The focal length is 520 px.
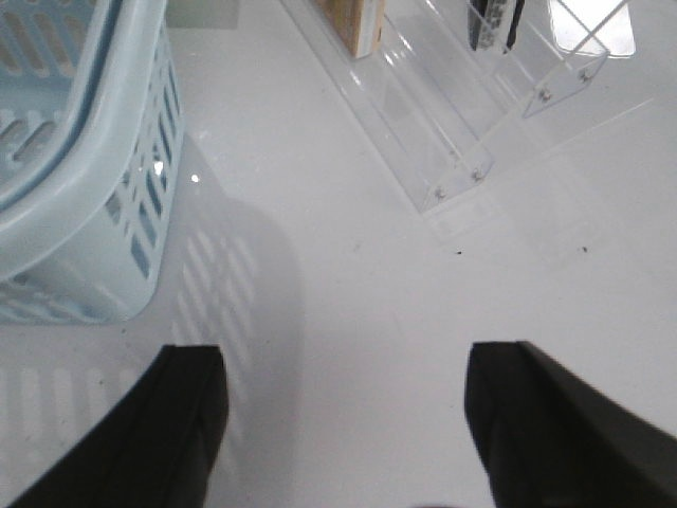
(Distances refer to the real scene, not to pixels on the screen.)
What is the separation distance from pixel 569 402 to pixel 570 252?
30.6 cm

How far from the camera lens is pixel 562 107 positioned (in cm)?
41.3

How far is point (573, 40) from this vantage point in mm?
442

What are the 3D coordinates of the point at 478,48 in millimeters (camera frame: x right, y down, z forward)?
(90, -122, 330)

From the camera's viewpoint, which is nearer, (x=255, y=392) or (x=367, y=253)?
(x=255, y=392)

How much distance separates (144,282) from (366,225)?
0.150 meters

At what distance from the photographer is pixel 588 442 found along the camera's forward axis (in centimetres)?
7.8

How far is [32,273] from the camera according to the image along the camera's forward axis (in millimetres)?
213

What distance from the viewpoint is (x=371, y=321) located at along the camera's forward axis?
338 millimetres

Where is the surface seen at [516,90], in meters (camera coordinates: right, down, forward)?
(0.145, -0.120, 0.418)

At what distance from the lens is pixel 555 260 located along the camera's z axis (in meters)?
0.360

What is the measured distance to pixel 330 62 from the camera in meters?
0.421

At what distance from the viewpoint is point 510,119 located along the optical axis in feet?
1.332

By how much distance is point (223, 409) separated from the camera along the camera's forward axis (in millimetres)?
109

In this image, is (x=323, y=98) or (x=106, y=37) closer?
(x=106, y=37)

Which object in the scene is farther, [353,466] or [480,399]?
[353,466]

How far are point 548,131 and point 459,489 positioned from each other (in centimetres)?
26.5

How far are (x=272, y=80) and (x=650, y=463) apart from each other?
387 millimetres

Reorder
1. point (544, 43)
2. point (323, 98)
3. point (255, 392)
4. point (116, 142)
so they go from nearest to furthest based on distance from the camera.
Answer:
point (116, 142) → point (255, 392) → point (323, 98) → point (544, 43)

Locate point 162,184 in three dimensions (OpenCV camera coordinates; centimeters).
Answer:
(-10.6, -3.5, 32.2)

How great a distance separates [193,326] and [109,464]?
26.3 centimetres

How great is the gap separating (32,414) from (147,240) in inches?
4.86

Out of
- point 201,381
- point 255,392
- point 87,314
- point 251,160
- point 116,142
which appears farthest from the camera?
point 251,160
